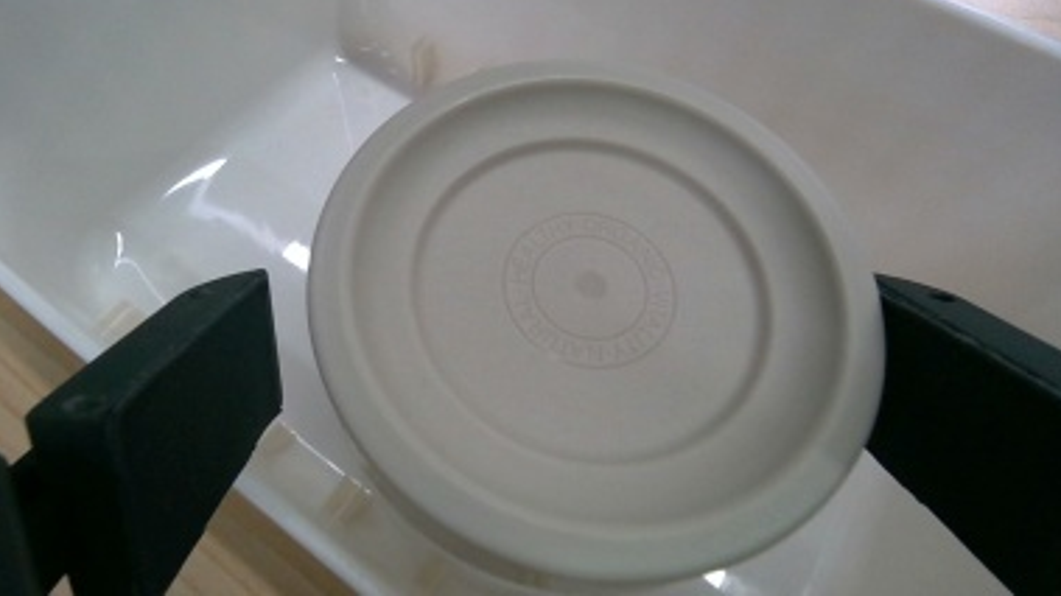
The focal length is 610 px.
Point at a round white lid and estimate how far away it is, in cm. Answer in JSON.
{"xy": [594, 309], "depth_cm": 8.7}
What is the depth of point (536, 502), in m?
0.07
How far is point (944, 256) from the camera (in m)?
0.15
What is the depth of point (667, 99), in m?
0.10
